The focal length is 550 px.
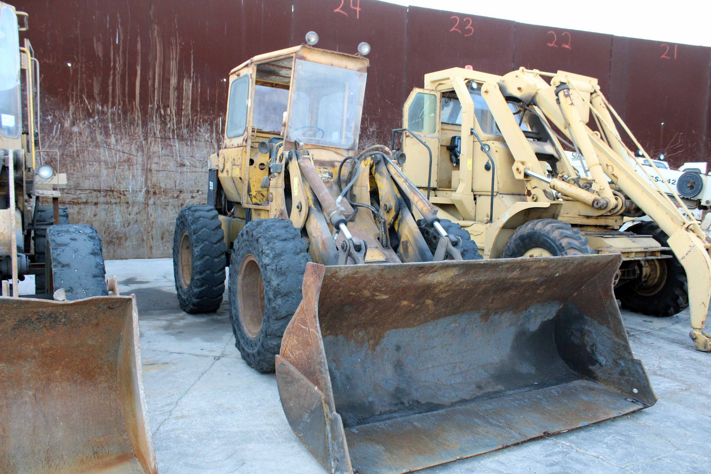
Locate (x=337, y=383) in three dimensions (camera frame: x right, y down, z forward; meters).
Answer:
(-0.10, 0.83, 3.09)

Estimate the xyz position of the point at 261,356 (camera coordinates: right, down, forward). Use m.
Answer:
(-0.64, 0.82, 3.73)

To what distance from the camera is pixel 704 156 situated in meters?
12.7

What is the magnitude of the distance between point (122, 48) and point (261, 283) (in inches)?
242

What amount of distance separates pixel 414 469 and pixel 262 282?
191 centimetres

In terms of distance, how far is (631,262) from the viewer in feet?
19.2

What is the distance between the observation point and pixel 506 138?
243 inches

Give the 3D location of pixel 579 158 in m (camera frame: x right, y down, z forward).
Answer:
(2.47, -0.87, 6.00)

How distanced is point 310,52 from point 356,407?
2.85 meters

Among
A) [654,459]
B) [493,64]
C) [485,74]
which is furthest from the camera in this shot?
[493,64]

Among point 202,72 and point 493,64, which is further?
point 493,64

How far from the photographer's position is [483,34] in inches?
420

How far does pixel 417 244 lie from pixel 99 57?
6.79 metres

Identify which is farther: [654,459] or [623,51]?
[623,51]

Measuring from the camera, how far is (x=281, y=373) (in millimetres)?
3004

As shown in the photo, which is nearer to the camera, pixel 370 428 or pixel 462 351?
pixel 370 428

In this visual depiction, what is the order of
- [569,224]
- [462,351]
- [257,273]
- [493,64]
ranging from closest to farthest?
[462,351] → [257,273] → [569,224] → [493,64]

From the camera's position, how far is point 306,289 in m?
2.82

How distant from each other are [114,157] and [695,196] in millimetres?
8536

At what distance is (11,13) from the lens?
3.86m

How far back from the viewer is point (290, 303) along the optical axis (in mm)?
3492

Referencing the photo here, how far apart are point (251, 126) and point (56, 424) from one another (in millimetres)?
3268

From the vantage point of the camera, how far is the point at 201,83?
8961 mm
